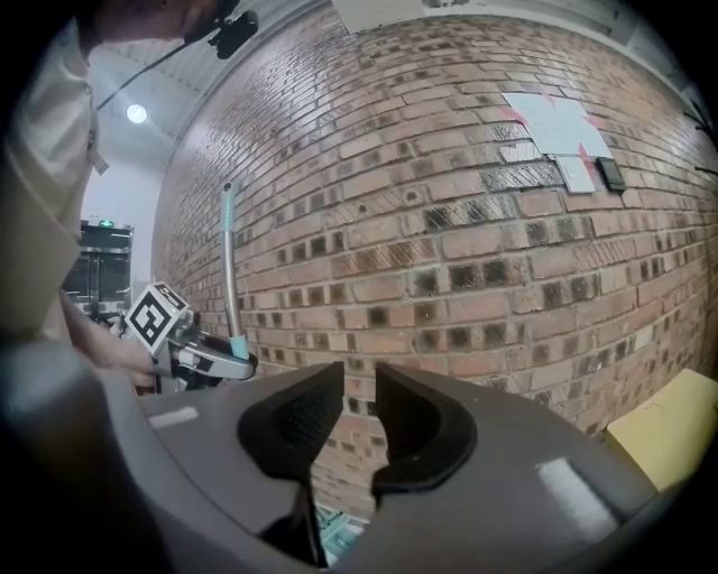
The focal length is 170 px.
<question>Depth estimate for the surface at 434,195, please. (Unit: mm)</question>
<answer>approx. 307 millimetres</answer>
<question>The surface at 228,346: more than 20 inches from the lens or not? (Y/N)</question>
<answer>N</answer>
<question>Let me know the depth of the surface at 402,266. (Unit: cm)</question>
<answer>approx. 33.8 centimetres</answer>
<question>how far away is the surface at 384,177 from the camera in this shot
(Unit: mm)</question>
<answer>approx. 347 millimetres</answer>
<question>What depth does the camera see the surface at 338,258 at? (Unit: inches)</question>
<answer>approx. 15.5 inches</answer>
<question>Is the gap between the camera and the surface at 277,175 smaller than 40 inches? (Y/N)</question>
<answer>Y</answer>
